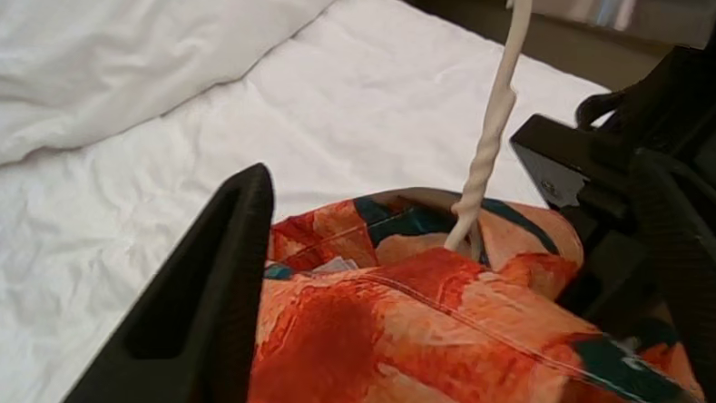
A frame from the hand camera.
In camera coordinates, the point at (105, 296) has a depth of 630 mm.
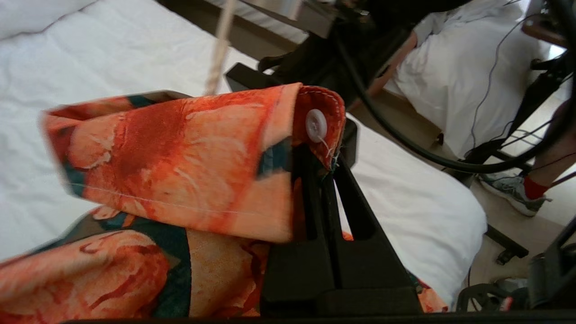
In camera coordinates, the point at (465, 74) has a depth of 989 mm.
